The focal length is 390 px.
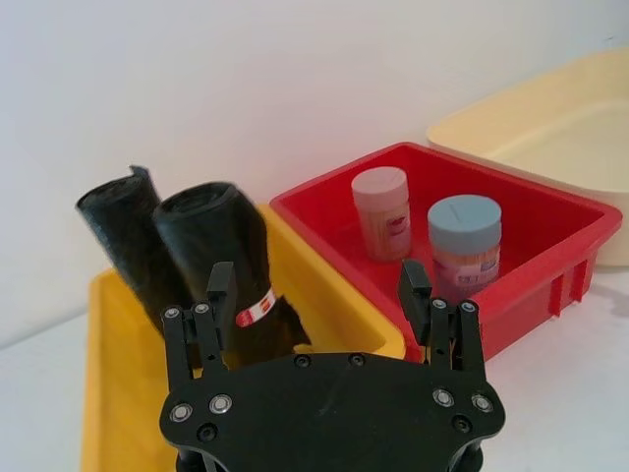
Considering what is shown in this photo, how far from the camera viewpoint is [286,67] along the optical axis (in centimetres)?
43.5

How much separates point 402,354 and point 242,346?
0.312 ft

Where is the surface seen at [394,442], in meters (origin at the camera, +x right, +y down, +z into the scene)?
(0.019, 0.047, 0.090)

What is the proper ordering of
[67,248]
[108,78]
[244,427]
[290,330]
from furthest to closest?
[67,248] → [108,78] → [290,330] → [244,427]

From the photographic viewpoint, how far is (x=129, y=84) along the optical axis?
376 millimetres

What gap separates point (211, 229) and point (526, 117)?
1.583 feet

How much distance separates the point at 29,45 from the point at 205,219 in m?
0.287

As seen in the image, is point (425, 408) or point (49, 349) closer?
point (425, 408)

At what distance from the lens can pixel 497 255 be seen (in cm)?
27.8

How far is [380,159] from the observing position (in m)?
0.433

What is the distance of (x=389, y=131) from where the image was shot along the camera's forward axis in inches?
20.74

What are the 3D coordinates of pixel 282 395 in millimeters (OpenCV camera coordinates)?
(-9, 41, 101)

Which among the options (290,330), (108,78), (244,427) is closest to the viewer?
(244,427)

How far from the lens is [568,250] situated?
9.53 inches

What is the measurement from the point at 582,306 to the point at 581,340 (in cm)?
3.4

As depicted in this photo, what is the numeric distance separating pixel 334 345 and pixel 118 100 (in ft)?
1.024

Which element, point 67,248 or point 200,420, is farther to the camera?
point 67,248

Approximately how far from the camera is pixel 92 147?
0.384 m

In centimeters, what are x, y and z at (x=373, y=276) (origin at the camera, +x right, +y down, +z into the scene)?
(5.6, 3.5, 36.9)

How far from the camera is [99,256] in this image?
43.0 cm

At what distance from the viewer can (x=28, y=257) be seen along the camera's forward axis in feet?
1.307

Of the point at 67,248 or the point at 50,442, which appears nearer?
the point at 50,442

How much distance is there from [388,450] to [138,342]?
33.8 cm
